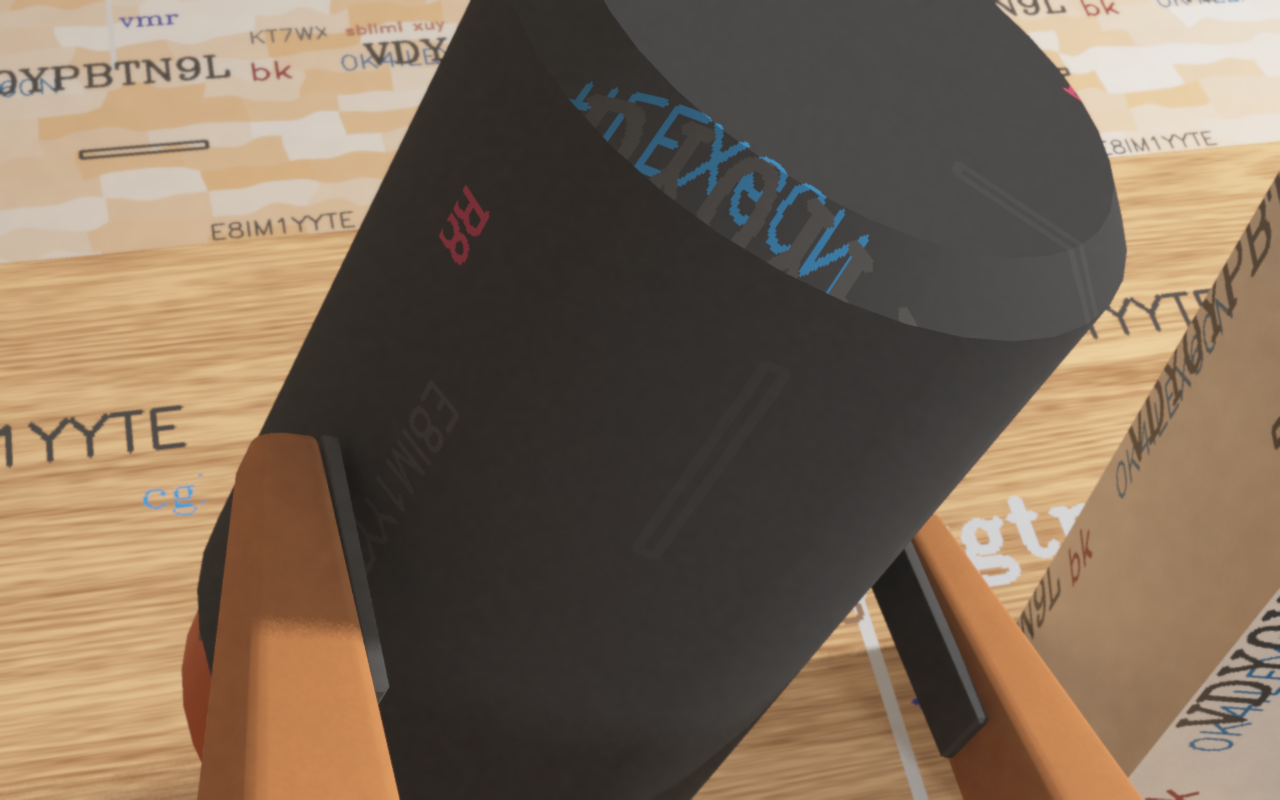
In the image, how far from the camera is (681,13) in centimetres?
19.7

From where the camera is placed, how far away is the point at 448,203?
20.4cm

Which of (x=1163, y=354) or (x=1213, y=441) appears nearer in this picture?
(x=1213, y=441)

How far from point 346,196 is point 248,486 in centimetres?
112.6

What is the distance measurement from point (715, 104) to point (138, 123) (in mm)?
1212

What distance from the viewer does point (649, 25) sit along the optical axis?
192 millimetres

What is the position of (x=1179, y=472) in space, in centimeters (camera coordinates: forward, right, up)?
(35.8, 10.2, -1.4)

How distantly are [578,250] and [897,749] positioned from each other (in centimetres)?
26.9

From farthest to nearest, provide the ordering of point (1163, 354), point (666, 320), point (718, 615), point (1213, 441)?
1. point (1163, 354)
2. point (1213, 441)
3. point (718, 615)
4. point (666, 320)

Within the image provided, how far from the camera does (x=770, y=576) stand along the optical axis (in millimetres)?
213

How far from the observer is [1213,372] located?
1.134ft

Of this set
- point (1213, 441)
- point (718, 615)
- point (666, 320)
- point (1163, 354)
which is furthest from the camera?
point (1163, 354)

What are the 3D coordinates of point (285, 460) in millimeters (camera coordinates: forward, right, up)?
(215, -40, -7)

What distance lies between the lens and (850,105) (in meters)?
0.200

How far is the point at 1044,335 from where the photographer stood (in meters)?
0.197

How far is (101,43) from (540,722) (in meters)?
1.240

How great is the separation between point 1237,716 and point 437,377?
7.92 inches

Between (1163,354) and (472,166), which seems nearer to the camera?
(472,166)

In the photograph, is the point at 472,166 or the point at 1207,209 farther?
the point at 1207,209

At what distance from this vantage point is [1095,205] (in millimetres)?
210

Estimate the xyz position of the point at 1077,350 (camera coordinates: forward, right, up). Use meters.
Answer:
(0.507, 0.117, 0.013)

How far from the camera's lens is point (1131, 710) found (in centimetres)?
37.3

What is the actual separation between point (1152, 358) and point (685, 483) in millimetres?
335
